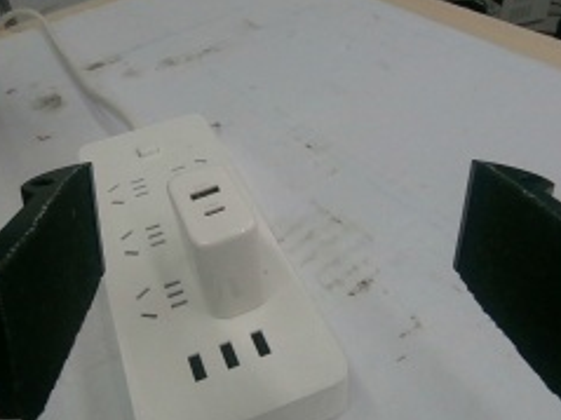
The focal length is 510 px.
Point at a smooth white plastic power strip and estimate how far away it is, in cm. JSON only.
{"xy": [233, 362], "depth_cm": 20.9}
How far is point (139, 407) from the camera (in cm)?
20.0
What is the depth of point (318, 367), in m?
0.203
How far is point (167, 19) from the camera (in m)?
0.543
